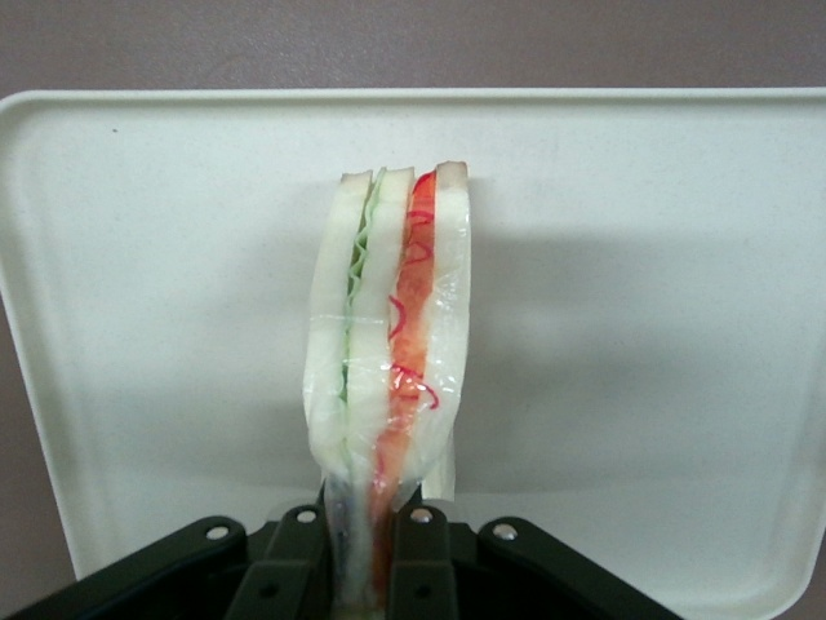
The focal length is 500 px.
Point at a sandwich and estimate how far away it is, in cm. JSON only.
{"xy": [389, 349], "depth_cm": 13.4}
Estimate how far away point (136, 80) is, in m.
0.20
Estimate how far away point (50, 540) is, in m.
0.26
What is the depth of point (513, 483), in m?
0.25
